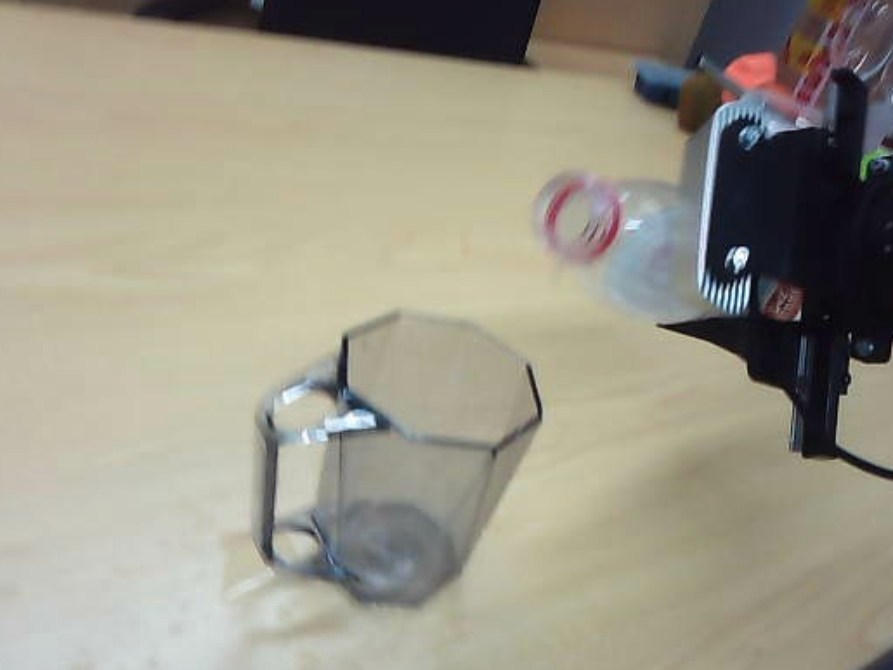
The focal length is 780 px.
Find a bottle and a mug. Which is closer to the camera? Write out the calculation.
Bottle: at (626, 233), depth ≈ 31.4 cm
Mug: at (425, 440), depth ≈ 26.9 cm
Compare the depths: 26.9 < 31.4
Closer: mug
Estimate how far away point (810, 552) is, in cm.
45.3
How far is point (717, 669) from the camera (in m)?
0.366
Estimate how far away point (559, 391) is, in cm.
50.2
